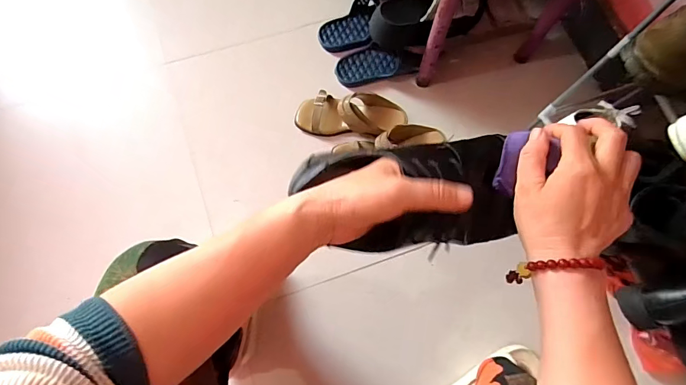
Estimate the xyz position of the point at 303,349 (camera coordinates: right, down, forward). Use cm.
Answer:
(-7.7, 30.7, 78.7)

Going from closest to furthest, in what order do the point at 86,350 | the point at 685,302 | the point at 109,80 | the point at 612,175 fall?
1. the point at 86,350
2. the point at 612,175
3. the point at 685,302
4. the point at 109,80

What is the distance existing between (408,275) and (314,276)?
190 millimetres

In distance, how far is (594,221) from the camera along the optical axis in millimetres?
326

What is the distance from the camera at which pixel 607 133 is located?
1.134ft

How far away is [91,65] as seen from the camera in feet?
6.46

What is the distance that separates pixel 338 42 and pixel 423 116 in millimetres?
291

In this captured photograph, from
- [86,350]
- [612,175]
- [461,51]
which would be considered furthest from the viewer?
[461,51]

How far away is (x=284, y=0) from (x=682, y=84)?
1918mm

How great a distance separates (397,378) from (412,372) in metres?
0.03

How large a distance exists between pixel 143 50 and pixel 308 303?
1.86 m

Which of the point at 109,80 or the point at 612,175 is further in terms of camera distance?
the point at 109,80

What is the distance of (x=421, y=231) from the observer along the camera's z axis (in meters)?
0.34

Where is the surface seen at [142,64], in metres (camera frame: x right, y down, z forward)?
(-1.017, -0.650, 2.046)

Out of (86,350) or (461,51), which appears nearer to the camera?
(86,350)

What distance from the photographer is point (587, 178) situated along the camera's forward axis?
322mm

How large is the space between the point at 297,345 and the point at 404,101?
0.63 metres

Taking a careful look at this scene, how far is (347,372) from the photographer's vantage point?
778 millimetres

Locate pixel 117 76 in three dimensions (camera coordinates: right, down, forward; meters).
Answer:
(-1.105, -0.569, 1.973)

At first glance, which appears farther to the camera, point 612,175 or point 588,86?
point 588,86

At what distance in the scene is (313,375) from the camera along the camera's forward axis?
0.77 metres

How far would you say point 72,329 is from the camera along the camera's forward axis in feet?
0.84

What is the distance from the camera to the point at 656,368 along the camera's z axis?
30.14 inches
